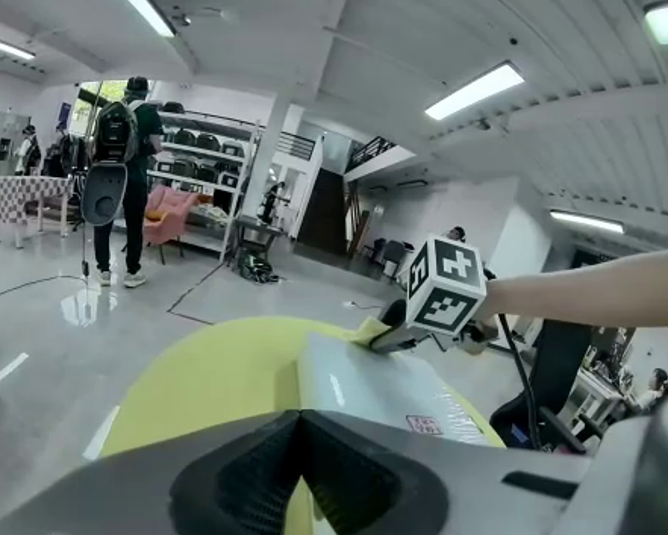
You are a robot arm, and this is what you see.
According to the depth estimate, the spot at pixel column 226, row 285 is two hundred twenty-two centimetres from the camera.
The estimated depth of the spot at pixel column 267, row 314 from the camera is one hundred ninety-seven centimetres.
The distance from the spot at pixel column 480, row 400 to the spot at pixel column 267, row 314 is two hundred twenty-six centimetres.
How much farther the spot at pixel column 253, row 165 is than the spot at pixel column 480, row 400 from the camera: one hundred twenty-three centimetres.
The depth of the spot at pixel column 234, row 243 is three hundred twelve centimetres.
